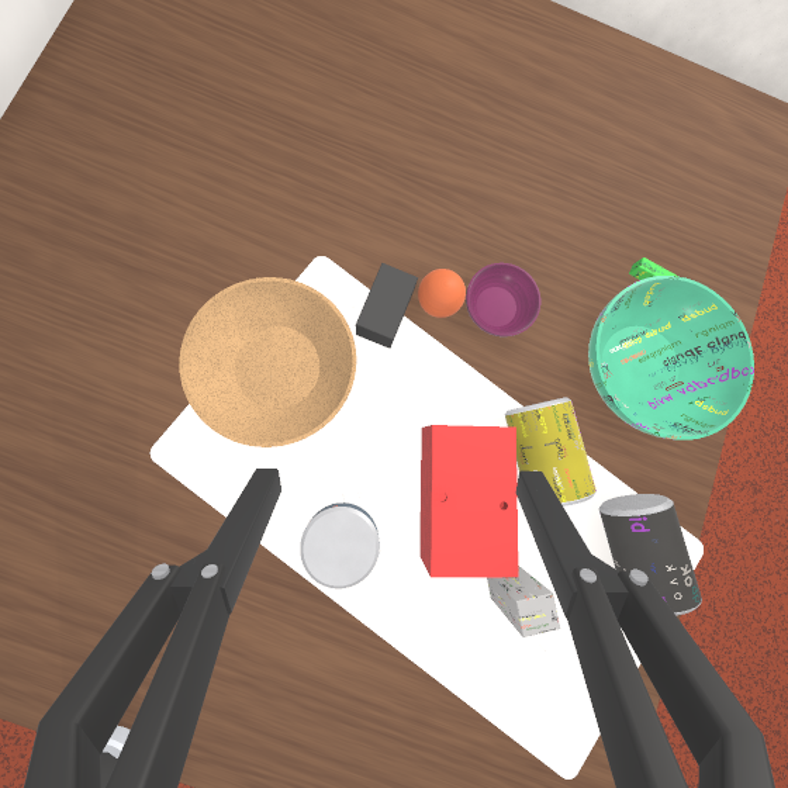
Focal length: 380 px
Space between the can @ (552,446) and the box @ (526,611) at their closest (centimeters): 7.2 centimetres
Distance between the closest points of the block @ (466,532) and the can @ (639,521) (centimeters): 11.6 centimetres
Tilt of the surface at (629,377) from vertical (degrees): 90 degrees
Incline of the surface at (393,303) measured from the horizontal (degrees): 0 degrees
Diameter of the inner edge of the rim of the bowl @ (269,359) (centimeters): 17.8 centimetres
